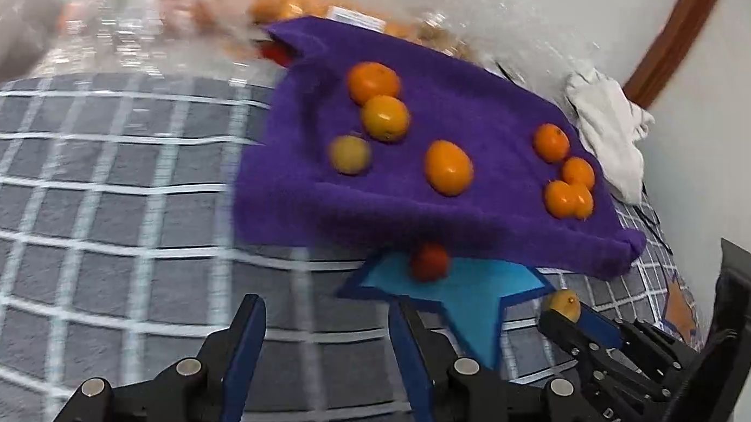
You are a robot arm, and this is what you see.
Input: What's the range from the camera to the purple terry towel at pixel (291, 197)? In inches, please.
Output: From the lens, the purple terry towel at pixel (291, 197) is about 6 inches away.
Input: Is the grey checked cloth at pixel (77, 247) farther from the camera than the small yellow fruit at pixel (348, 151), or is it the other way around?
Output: Measured from the camera, the farther of the grey checked cloth at pixel (77, 247) and the small yellow fruit at pixel (348, 151) is the small yellow fruit.
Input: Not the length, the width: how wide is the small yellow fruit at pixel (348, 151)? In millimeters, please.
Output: The span of the small yellow fruit at pixel (348, 151) from edge to edge is 26 millimeters.
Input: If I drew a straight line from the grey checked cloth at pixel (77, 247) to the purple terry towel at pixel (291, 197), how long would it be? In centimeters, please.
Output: The straight-line distance between the grey checked cloth at pixel (77, 247) and the purple terry towel at pixel (291, 197) is 12 centimeters.
